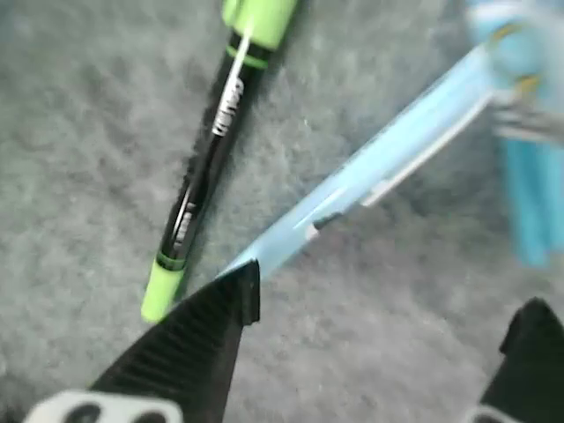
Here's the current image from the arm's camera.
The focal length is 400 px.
Operator: If I poke the light blue pen @ (427, 125) on its right side, will it slide toward the centre of the photo?
Robot: yes
Operator: A pointer held at the light blue pen @ (427, 125) should indicate the green pen @ (259, 22). Which way in the image does it aim horizontally, right or left?
Robot: left
